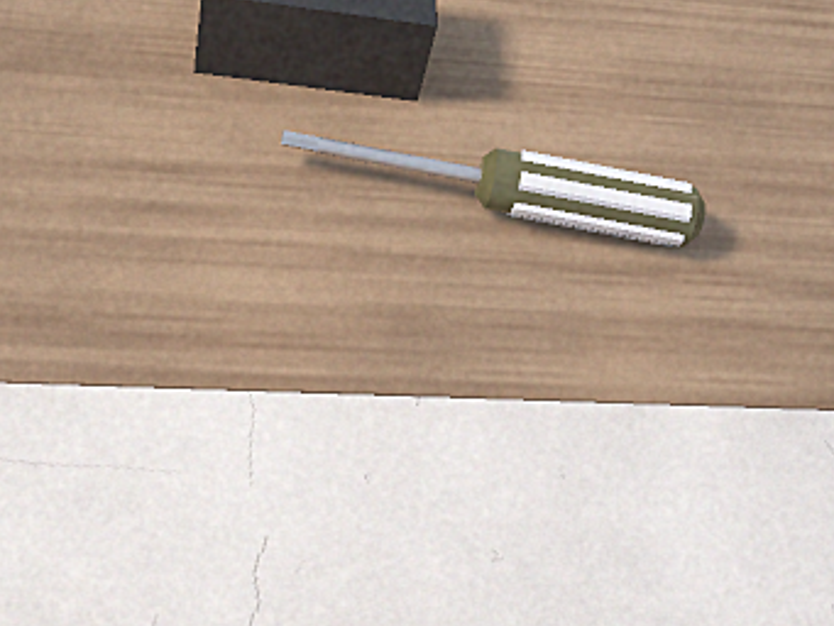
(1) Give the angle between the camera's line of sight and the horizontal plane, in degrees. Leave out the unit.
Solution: 51
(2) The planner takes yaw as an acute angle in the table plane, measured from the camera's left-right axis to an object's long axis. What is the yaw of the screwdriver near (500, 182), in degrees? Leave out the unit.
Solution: 5
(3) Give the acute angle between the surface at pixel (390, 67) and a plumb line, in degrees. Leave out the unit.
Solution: 0
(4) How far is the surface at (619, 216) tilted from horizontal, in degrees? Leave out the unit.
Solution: 68
